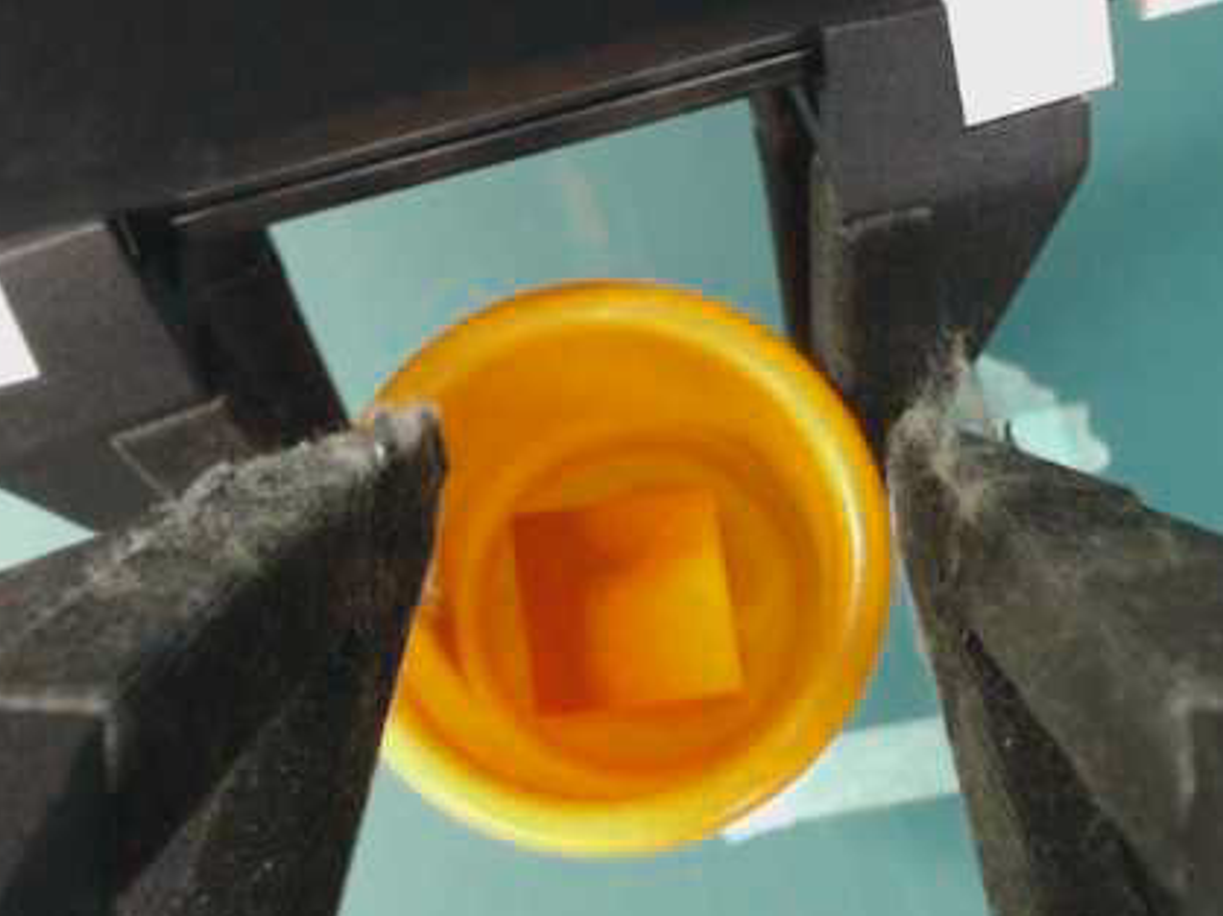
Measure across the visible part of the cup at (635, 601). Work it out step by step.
Real size ≈ 5.3 cm
Edges: (630, 281), (639, 852)
Size in the image = √((639 − 630)² + (852 − 281)²) = 571 px
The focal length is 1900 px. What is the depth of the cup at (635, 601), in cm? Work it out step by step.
Distance from the camera = focal length × real size / size in the image = 1900 × 5.3 / 571 = 17.6 cm
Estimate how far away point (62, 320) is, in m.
0.168
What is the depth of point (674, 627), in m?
0.193
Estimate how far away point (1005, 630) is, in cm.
12.8
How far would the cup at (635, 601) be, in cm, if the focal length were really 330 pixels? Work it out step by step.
Distance from the camera = focal length × real size / size in the image = 330 × 5.3 / 571 = 3.1 cm
